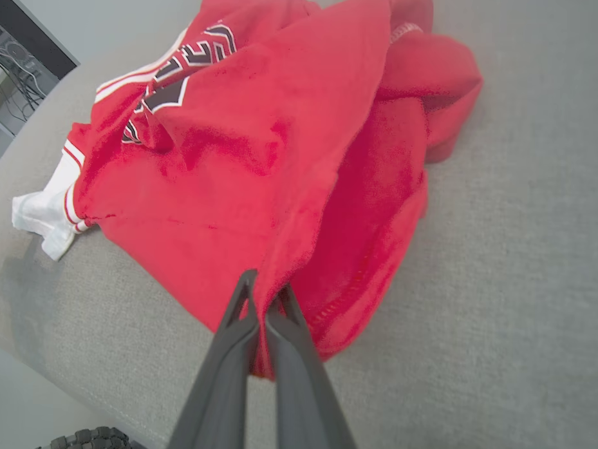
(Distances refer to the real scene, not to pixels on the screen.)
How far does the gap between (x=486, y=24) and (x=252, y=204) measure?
0.21 m

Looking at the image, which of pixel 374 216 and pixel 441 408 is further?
pixel 374 216

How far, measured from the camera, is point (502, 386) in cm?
14.3

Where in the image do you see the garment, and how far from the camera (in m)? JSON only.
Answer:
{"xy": [260, 140], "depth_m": 0.202}

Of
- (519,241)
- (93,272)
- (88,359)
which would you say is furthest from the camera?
(93,272)

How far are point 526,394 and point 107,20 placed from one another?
1.06m

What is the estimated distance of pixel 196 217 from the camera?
0.21 m

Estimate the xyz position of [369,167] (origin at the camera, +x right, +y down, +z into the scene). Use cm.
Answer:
(3.9, -3.2, 18.8)

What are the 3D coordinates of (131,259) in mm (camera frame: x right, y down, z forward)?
(-145, 30, 258)

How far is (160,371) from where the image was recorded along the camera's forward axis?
20.3cm

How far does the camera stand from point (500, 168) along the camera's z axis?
18.5 cm

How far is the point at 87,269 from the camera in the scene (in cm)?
27.7

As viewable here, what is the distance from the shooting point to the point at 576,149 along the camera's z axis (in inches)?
6.96

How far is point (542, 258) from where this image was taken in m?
0.16

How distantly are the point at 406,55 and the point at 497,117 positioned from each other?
64 mm

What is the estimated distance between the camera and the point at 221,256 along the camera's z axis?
0.19 metres

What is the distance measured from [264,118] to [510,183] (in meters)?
0.14

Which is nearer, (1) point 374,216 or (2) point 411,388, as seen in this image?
(2) point 411,388
